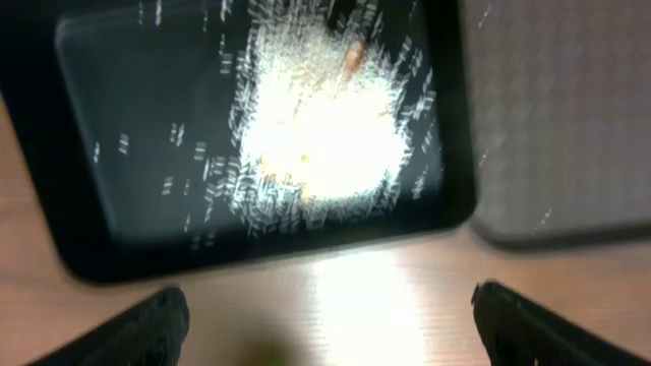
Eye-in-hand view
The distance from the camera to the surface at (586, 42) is 22 centimeters.
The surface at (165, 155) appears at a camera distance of 23 centimeters.
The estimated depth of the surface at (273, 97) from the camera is 23 centimeters.
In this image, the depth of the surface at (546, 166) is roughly 24 centimeters.
